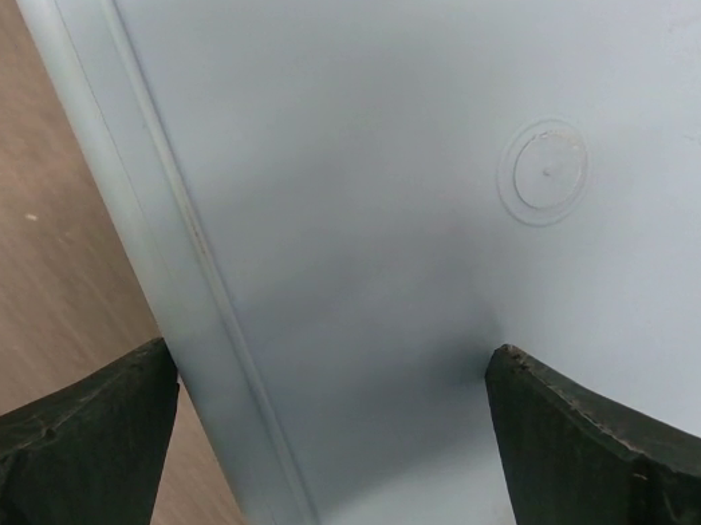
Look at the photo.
- From the camera's viewpoint, is the surface at (310, 213) closer in than the surface at (692, 141)?
- yes
- From the camera's viewpoint, is the surface at (669, 79) closer in than the surface at (66, 130)?
- yes
- From the camera's viewpoint, is the surface at (388, 358) closer in than the surface at (24, 342)?
- yes
- distance from the surface at (669, 79) to the surface at (388, 358)? A rough figure will do.
- 10 cm
